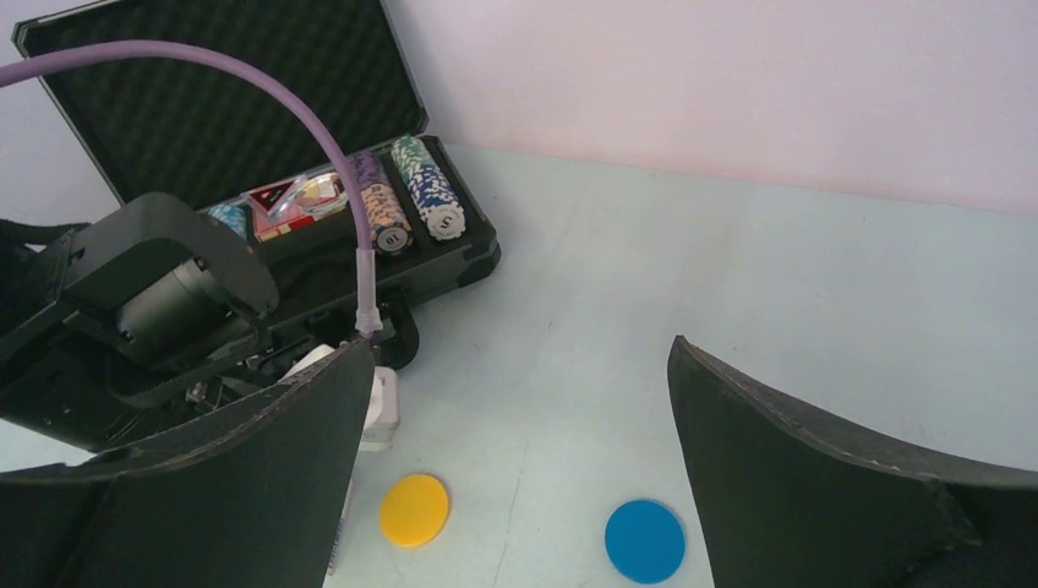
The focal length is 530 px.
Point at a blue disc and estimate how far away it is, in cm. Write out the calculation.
Location: (643, 527)
Edge pixels: (605, 542), (684, 542)
Size in pixels = 684 - 605 = 79 px
Real size ≈ 5.0 cm
Depth = focal length · real size / size in pixels = 530 · 5.0 / 79 = 33.5 cm
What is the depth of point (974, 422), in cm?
35.4
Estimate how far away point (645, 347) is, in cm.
43.4
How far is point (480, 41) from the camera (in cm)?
57.2
